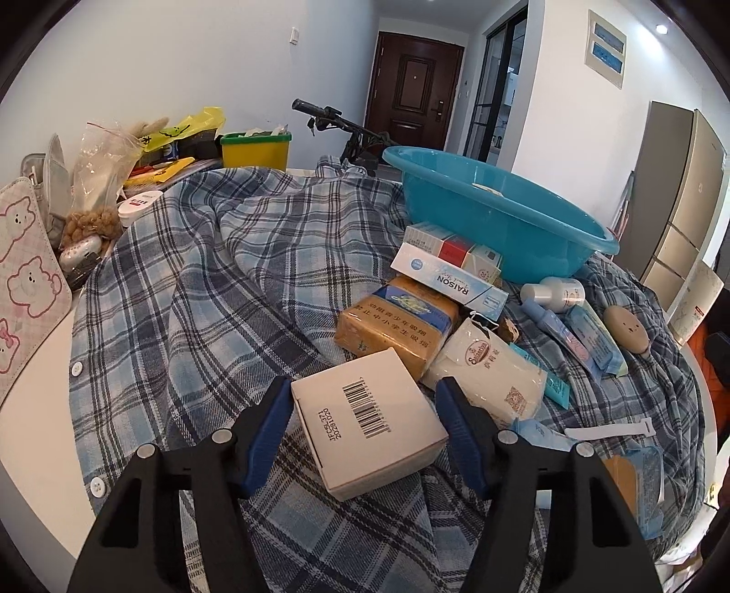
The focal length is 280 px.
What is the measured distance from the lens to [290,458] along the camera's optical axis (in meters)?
0.122

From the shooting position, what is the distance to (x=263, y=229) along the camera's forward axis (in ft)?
0.947

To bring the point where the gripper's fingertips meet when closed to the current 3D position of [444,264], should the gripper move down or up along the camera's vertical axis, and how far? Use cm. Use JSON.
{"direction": "up", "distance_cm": 6.6}

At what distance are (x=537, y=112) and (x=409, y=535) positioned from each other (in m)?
1.818

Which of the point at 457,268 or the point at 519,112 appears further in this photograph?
the point at 519,112

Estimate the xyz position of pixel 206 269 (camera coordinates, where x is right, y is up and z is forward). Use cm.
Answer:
(-14.0, 3.4, 21.8)

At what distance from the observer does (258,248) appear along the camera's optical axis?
252 millimetres

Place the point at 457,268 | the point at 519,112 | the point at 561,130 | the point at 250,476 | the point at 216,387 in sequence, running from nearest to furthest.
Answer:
the point at 250,476 → the point at 216,387 → the point at 457,268 → the point at 561,130 → the point at 519,112

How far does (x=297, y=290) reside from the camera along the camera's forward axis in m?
0.203

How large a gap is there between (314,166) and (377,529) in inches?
83.09

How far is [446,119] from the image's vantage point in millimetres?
3241

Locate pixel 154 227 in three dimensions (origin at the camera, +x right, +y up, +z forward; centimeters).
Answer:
(-22.4, 8.6, 22.8)

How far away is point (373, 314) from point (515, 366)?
0.098 meters

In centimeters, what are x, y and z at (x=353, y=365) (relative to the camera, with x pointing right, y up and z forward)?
(-0.5, -2.4, 11.8)

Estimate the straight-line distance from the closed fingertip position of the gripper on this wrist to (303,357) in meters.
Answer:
0.058

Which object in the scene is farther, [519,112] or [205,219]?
[519,112]

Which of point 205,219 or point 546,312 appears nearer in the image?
point 546,312

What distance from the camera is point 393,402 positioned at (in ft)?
0.346

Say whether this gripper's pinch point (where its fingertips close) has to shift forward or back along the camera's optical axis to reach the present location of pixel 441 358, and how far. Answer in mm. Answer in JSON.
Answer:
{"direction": "forward", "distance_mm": 33}

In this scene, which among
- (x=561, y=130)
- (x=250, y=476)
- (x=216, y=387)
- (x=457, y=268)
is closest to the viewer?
(x=250, y=476)

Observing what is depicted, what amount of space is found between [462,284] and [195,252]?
0.224 meters

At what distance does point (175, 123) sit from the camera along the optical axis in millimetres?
489

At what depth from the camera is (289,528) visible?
0.313 ft

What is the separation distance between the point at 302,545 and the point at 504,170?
0.575 m

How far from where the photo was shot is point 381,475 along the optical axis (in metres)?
0.089

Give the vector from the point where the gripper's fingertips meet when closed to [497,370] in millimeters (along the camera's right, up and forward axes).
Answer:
(82, -4, 26)

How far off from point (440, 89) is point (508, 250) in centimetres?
415.9
